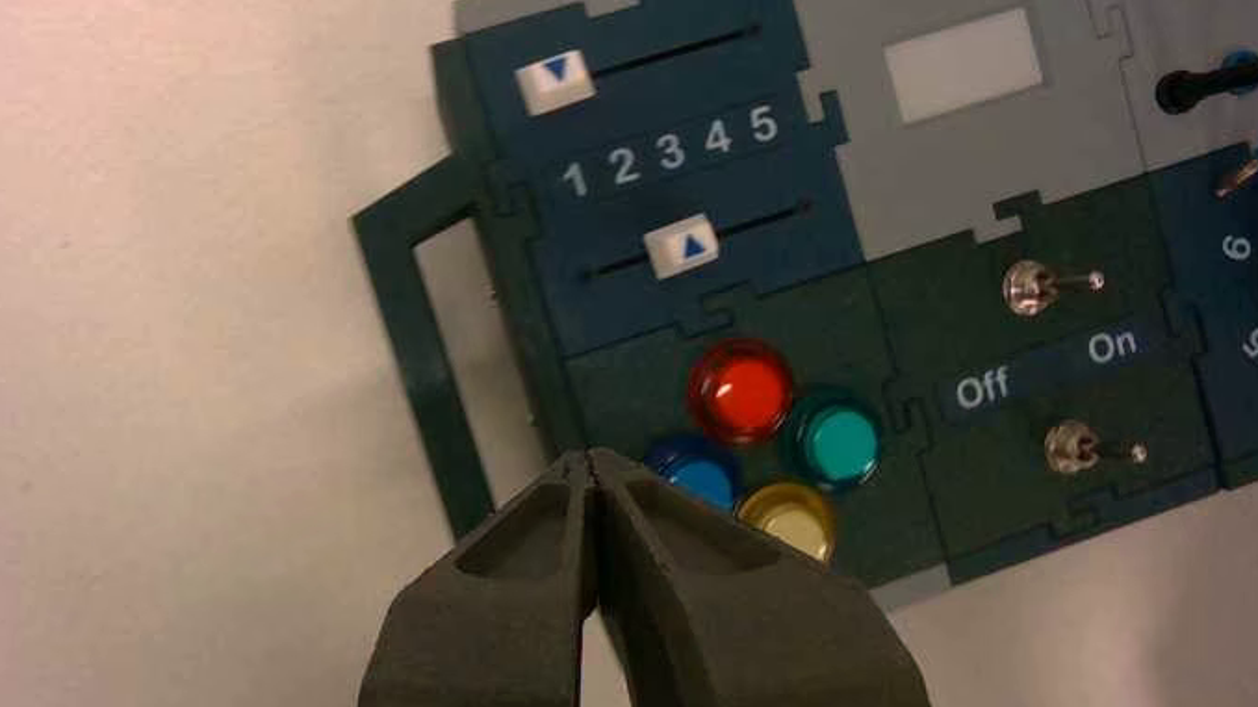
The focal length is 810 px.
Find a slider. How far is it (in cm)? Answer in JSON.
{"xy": [683, 245], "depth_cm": 22.7}
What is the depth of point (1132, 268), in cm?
25.5
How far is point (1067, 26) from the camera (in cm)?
24.9
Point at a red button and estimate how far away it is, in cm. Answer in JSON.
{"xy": [741, 390], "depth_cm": 23.5}
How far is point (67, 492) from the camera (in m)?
0.312
